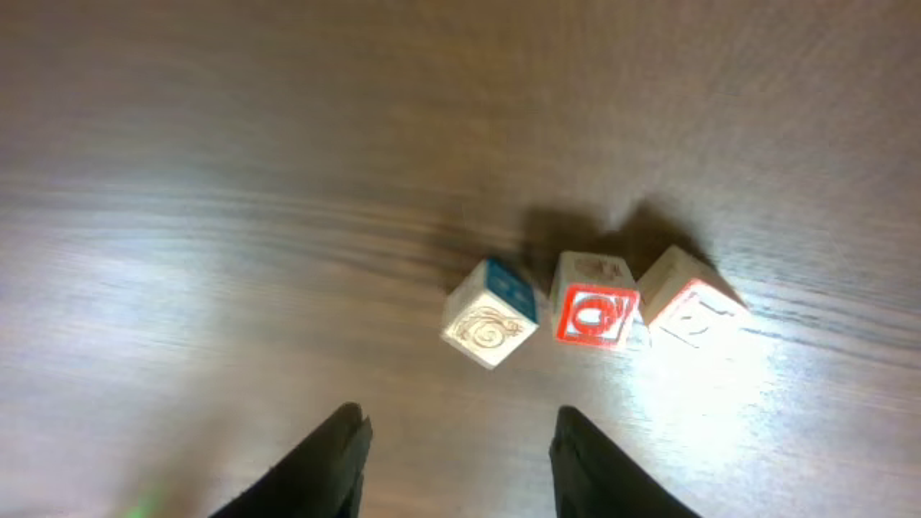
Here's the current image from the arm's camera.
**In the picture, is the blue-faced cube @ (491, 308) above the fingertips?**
yes

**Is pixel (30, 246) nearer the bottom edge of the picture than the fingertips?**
no

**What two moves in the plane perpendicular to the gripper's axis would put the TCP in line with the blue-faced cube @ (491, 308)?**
1.5 centimeters to the right / 3.6 centimeters down

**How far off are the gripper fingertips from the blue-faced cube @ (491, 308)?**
roughly 11.5 centimeters

